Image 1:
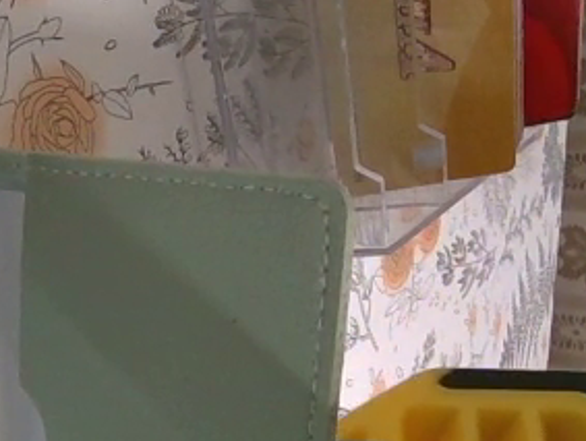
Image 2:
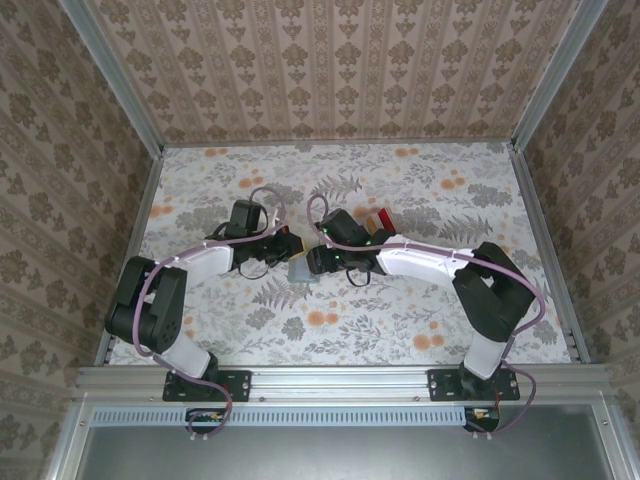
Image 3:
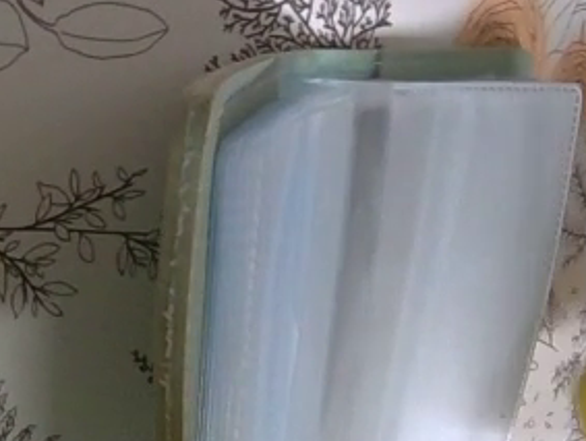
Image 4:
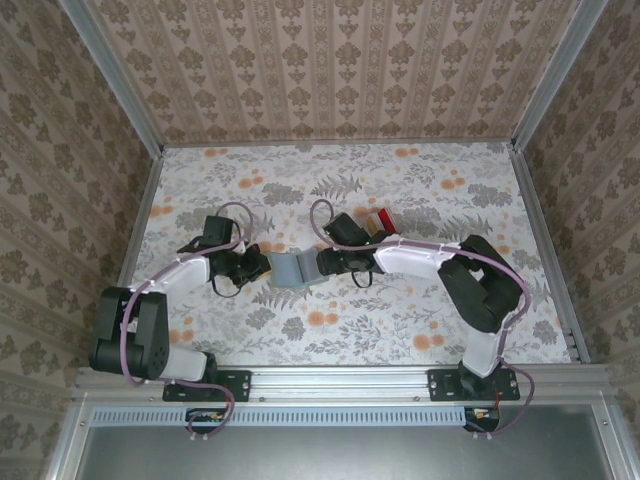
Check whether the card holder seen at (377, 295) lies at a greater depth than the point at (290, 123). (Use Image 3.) yes
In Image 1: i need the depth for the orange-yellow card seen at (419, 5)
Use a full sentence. Judging by eye, the orange-yellow card seen at (419, 5) is 0.236 m from the camera.
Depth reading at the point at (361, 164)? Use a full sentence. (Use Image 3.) The depth of the point at (361, 164) is 0.153 m.
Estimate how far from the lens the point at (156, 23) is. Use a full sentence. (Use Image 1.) The estimated depth of the point at (156, 23) from the camera is 0.206 m.
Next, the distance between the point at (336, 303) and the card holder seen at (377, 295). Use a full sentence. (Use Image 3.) The point at (336, 303) and the card holder seen at (377, 295) are 0.011 m apart.
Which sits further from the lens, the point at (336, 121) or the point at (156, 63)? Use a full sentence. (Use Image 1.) Between the point at (156, 63) and the point at (336, 121), the one lying at greater depth is the point at (336, 121).
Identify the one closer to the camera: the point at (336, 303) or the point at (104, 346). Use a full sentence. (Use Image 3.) Checking the point at (336, 303) against the point at (104, 346), the one with less depth is the point at (104, 346).
